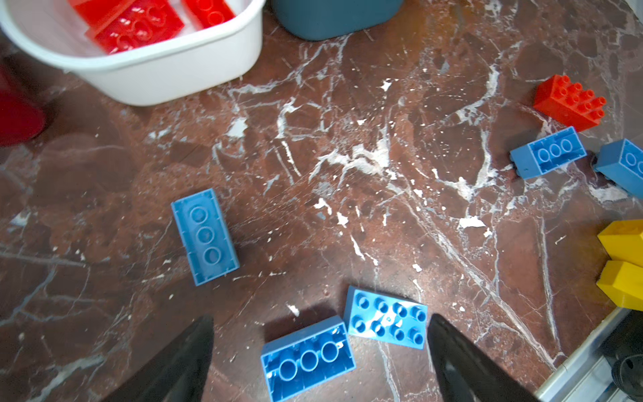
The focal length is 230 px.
[request] Suppose someone at the camera is told the red lego at [568, 104] is rightward of the blue lego at [204, 233]. Were they told the truth?
[reply] Yes
[request] Using screen coordinates where y increases downward, is the dy needed to move a cursor from the red lego at [568, 104] to the blue lego at [204, 233] negative or positive?
[reply] Positive
[request] From the camera's viewpoint, on which side of the red lego at [568, 104] is the blue lego at [204, 233] located: right or left?
[reply] Left
